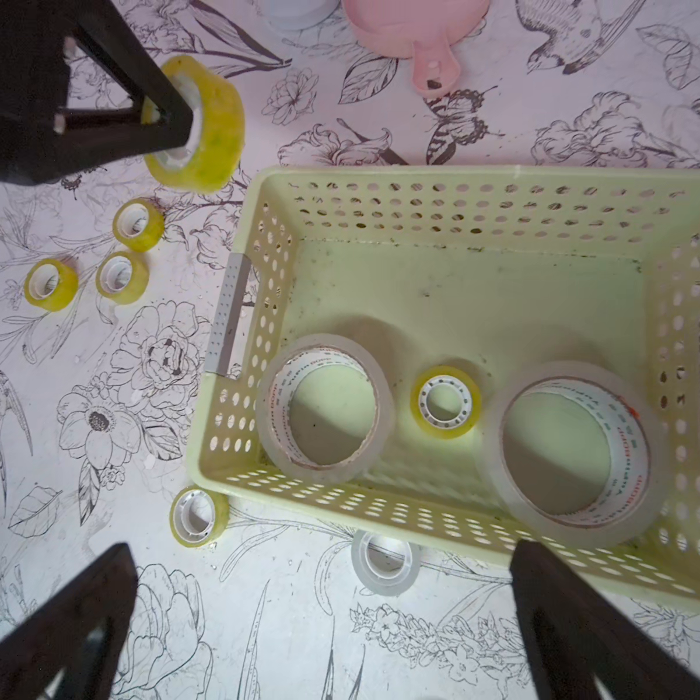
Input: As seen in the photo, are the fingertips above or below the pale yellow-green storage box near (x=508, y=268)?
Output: below
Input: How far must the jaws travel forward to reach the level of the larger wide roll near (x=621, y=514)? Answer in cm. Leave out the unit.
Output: 9.6
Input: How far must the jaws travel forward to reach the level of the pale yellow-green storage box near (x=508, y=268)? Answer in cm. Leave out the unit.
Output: 24.1
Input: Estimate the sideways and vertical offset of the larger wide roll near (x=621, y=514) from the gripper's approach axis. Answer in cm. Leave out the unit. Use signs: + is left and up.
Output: [-16.4, -9.0]
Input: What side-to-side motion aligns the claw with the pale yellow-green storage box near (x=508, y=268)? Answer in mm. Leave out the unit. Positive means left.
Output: -142
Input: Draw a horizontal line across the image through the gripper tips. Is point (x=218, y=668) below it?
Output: yes
